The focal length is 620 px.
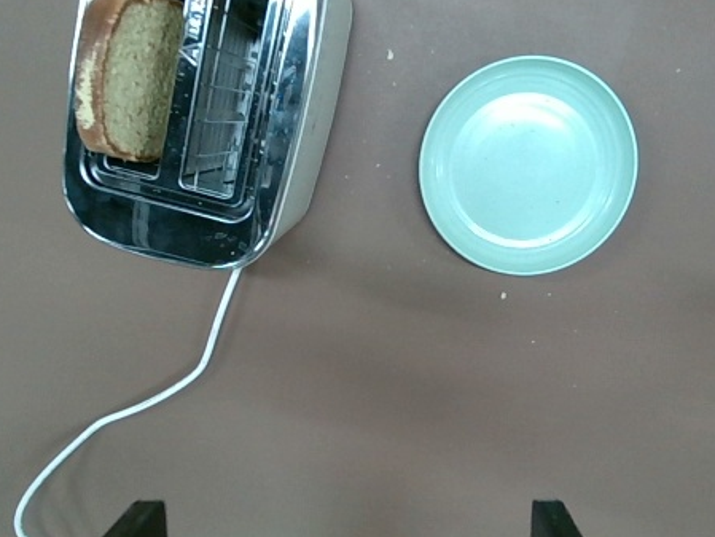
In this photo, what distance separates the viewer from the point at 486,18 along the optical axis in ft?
1.809

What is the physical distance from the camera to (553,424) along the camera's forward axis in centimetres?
63.6

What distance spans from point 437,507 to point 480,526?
0.054 metres

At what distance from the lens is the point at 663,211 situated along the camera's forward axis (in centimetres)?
57.7

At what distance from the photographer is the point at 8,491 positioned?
2.313 feet

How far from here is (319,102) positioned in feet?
1.509

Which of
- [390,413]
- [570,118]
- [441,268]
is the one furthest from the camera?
[390,413]

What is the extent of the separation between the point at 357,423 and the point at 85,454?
304 millimetres

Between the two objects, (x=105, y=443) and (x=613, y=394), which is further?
(x=105, y=443)

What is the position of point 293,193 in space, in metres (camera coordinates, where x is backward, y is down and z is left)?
(-0.468, -0.056, 0.047)

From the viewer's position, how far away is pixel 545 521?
0.133 m

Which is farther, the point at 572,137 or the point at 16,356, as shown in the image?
the point at 16,356

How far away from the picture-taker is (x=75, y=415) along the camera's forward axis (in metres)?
0.676

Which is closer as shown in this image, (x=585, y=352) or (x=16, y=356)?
(x=585, y=352)

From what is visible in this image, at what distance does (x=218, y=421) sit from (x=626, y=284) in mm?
445

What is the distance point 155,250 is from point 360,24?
11.14 inches

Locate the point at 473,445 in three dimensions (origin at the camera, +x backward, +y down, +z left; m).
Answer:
(-0.649, 0.189, -0.124)

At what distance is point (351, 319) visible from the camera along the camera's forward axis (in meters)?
0.626

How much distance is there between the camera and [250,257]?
434 mm

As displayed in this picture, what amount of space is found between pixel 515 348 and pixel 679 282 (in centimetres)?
17.3

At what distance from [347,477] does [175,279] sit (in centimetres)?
27.9

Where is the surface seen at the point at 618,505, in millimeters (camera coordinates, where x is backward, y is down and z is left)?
(-653, 260, -286)

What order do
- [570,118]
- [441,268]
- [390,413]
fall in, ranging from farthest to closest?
[390,413] → [441,268] → [570,118]
